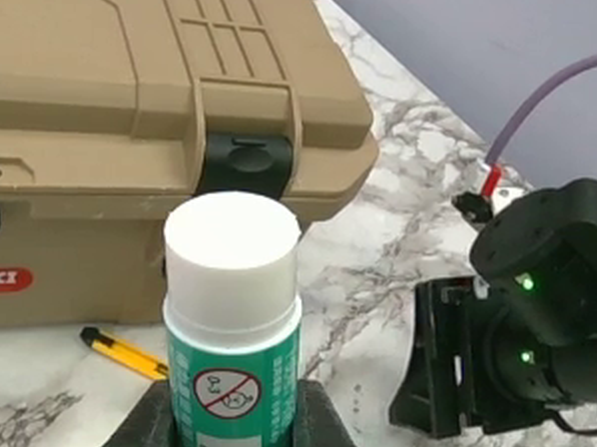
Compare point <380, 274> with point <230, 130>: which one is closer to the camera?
point <230, 130>
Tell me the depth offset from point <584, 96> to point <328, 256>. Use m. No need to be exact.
-0.15
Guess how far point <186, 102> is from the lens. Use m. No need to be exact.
0.40
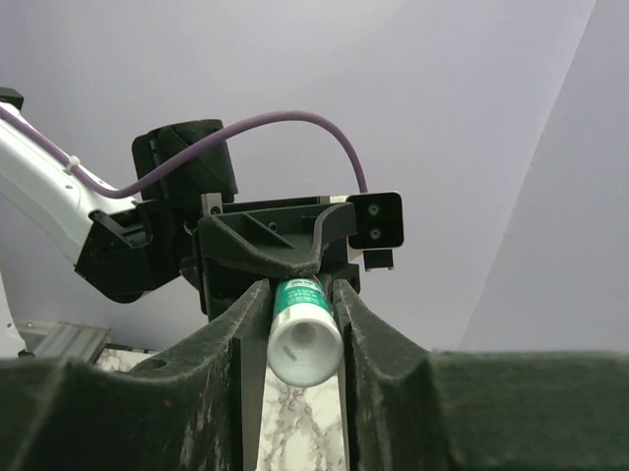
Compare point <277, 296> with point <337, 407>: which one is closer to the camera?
point <277, 296>
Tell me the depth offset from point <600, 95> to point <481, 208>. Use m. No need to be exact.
0.15
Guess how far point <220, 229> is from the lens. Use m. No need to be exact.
0.18
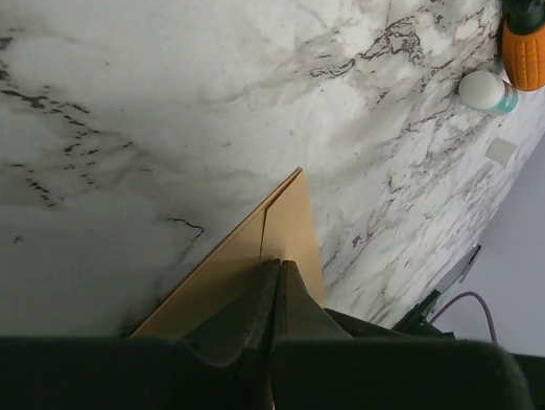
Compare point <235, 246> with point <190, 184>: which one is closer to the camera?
point <190, 184>
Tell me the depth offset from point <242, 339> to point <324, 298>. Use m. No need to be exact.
0.14
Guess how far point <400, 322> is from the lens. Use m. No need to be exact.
0.51
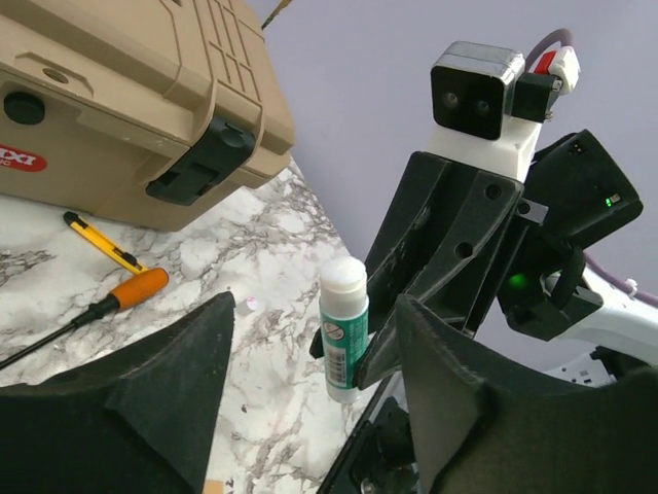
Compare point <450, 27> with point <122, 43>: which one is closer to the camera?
point <122, 43>
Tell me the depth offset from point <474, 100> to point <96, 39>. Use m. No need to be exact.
0.06
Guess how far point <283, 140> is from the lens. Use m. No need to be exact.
0.40
